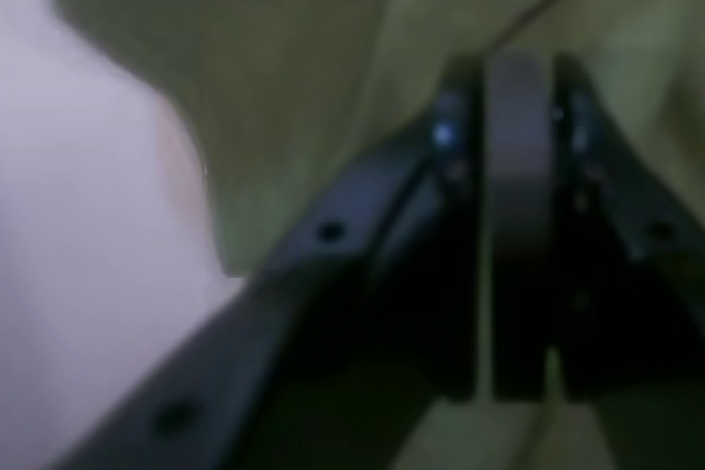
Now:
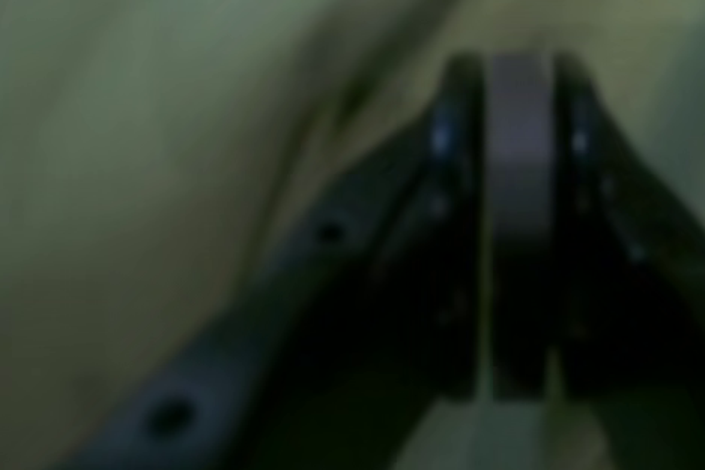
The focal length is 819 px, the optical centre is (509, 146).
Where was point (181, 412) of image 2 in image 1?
on the gripper
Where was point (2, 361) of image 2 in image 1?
out of view
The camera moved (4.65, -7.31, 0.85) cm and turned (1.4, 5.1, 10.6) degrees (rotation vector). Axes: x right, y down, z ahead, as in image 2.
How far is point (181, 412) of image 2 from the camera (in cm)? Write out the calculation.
In image 1: it moves with the camera, so can't triangulate
Estimated depth ≈ 6.5 cm
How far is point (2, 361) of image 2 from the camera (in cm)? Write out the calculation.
In image 1: out of view, so can't triangulate
Estimated depth ≈ 13.2 cm
